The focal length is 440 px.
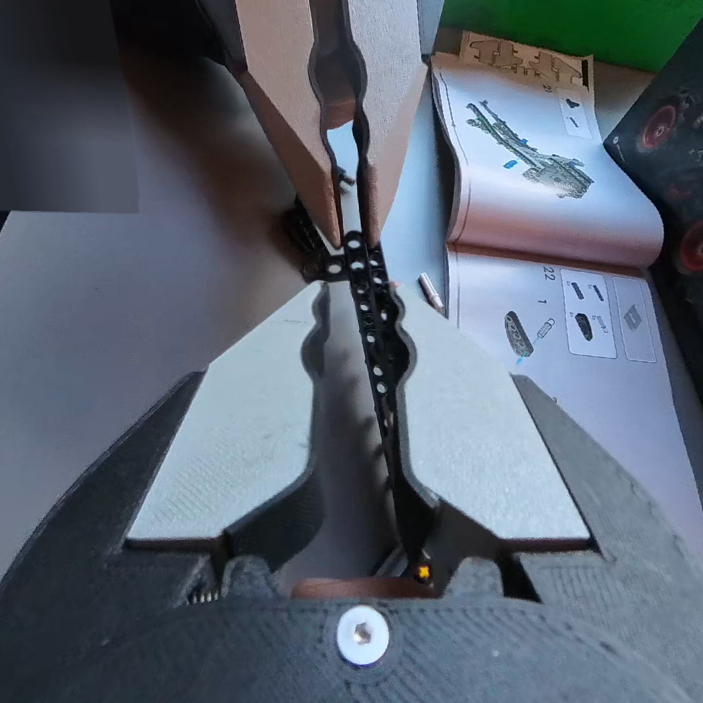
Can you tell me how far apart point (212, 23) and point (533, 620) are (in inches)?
7.11

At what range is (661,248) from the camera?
0.870 ft

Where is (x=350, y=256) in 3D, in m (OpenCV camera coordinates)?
(0.000, -0.034, 0.154)

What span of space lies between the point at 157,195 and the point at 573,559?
262 millimetres

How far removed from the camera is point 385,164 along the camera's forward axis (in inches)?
5.77

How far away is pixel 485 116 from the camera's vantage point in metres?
0.296

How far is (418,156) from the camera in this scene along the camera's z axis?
0.289 metres

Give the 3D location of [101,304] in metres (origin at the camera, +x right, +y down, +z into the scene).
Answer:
(-0.123, -0.025, 0.222)

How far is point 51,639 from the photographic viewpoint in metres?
0.055

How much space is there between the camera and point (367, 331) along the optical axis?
0.159m

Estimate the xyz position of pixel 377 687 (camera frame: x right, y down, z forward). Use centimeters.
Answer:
(0.3, 3.4, 4.8)

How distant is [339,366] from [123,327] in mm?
107

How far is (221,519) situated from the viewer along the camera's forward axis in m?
0.068

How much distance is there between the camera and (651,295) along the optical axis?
10.54 inches

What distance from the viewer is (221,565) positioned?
65mm
